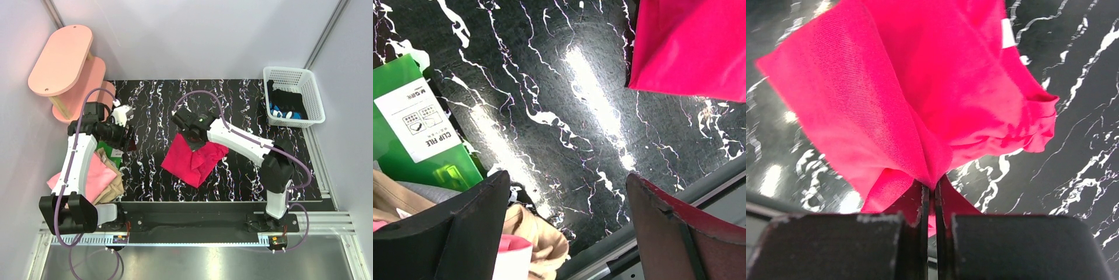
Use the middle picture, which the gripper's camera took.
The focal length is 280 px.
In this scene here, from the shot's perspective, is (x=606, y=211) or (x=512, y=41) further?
(x=606, y=211)

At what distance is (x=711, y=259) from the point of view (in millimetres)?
61

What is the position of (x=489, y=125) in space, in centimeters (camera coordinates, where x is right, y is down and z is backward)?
(-7.4, -1.6, -29.7)

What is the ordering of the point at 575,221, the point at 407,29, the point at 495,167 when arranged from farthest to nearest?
the point at 575,221
the point at 495,167
the point at 407,29

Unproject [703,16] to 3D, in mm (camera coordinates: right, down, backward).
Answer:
(133, -114, -249)

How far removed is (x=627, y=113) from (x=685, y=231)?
25.3 centimetres

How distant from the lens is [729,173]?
36.2 centimetres

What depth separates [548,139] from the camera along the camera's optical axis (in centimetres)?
31.1

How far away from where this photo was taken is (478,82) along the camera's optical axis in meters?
0.286

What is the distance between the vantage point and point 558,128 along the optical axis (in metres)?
0.309

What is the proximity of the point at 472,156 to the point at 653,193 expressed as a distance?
0.769 ft

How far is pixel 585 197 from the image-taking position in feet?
1.102

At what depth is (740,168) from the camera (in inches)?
14.31

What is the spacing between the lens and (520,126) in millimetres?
303

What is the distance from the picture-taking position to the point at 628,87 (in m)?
0.310

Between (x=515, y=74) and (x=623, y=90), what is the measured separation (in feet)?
0.395

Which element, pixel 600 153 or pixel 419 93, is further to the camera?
pixel 600 153

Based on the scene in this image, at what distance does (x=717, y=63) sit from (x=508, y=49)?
0.210 m

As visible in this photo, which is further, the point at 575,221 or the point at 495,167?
the point at 575,221

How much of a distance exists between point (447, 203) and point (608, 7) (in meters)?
0.264

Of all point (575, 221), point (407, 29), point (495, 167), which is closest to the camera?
point (407, 29)

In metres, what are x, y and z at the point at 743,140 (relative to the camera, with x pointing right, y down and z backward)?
(0.242, 0.000, -0.352)

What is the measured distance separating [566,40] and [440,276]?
26.0cm
